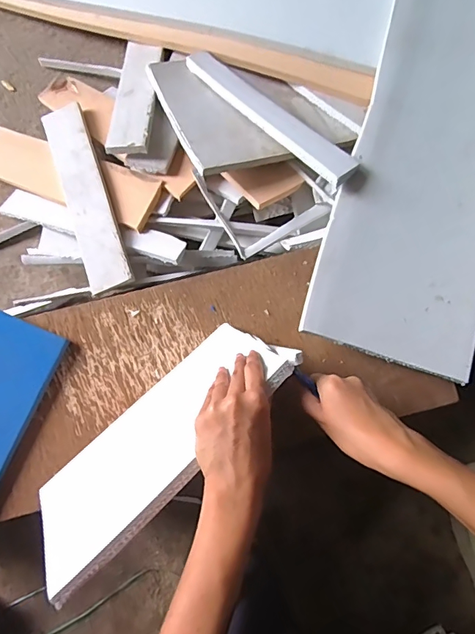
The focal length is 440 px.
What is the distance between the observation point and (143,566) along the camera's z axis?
1.821 feet

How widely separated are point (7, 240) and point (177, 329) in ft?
0.964

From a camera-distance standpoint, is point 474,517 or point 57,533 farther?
point 57,533

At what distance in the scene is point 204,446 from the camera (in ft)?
1.231

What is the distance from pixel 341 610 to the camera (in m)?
0.546

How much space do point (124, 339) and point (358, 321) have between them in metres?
0.281

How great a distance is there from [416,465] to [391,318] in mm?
213

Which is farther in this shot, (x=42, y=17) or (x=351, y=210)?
(x=42, y=17)

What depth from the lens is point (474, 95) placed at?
590mm

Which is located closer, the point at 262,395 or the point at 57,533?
the point at 262,395

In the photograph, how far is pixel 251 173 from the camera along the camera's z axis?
0.582m

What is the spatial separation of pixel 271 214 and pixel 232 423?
344 millimetres

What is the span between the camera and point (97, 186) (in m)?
0.585

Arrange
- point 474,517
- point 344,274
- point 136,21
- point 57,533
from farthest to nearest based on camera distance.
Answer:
1. point 136,21
2. point 344,274
3. point 57,533
4. point 474,517

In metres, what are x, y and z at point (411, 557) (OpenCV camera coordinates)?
(0.225, 0.311, 0.569)

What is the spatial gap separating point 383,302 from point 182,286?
0.799ft

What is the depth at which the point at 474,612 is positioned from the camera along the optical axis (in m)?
0.531

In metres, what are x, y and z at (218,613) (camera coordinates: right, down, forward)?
(-0.014, 0.207, 0.307)

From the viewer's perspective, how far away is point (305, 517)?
1.931ft

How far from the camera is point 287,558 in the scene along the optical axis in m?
0.562

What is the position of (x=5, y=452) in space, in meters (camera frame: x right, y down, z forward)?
(-0.271, 0.158, 0.512)

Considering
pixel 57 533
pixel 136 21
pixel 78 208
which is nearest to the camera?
pixel 57 533

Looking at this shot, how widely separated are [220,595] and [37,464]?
0.982 feet
